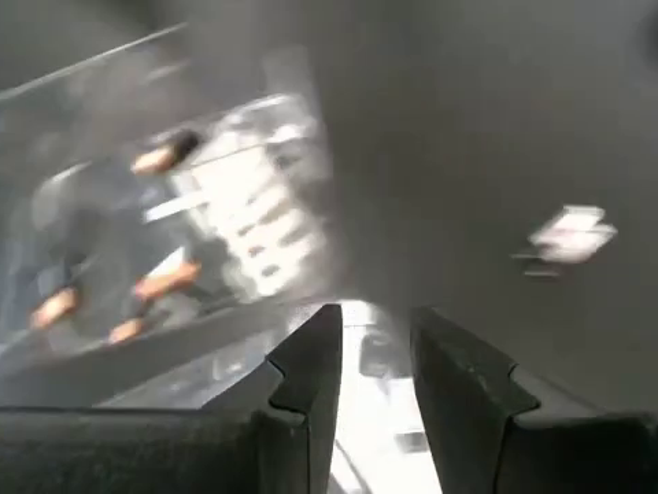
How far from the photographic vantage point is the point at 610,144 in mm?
277

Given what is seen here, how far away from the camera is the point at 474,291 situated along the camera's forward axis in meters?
0.278

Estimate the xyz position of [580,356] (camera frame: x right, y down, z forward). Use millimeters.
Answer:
(150, 65, 259)

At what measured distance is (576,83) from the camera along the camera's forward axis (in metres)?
0.288

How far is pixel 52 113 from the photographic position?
366 millimetres

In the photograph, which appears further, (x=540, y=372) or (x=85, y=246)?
(x=85, y=246)

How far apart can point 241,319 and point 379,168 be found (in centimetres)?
13.9

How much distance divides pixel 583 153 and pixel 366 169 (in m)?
0.139

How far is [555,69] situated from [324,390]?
305 mm

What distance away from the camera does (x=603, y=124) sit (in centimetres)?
28.0

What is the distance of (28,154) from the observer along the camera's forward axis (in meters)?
0.362

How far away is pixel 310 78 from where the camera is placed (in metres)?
0.330

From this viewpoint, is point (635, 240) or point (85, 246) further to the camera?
point (85, 246)

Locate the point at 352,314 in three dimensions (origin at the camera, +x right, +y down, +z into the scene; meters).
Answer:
(0.016, 0.044, 0.291)

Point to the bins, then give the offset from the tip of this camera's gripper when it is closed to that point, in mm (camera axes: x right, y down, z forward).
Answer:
[254, 220], offset (-65, -39, 205)

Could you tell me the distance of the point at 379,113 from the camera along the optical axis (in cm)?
31.4

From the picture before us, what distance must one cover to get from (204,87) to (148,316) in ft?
0.582
